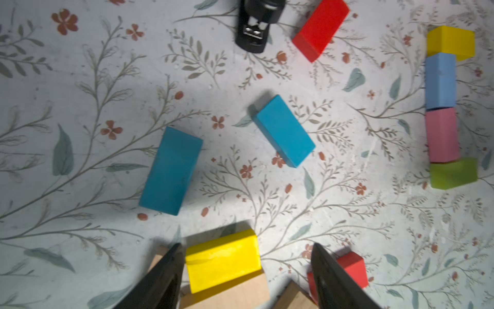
Aim at the yellow block @ column 223, row 259 image vertical direction: Down.
forward reach from the fingertips to the yellow block @ column 223, row 259: 3 centimetres.
the lime green block @ column 443, row 173 lateral position vs fingertips: Right: 24 centimetres.
jaw tip to the pink block @ column 441, row 118 distance: 28 centimetres.
the light blue block @ column 172, row 170 lateral offset from the gripper axis: Left: 6 centimetres.
the lime green block @ column 443, row 173 range from camera: 21 centimetres.
the yellow block @ column 223, row 259 horizontal offset from tool tip: Left: 2 centimetres.
